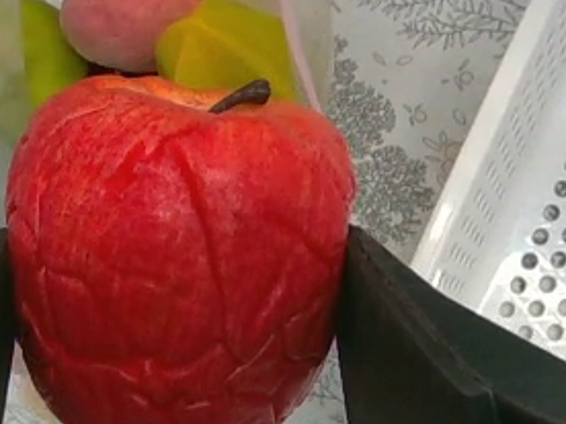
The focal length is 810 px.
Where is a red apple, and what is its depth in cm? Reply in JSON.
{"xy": [177, 261], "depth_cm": 11.6}
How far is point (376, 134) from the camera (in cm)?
39.2
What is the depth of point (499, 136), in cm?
29.8
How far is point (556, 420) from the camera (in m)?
0.064
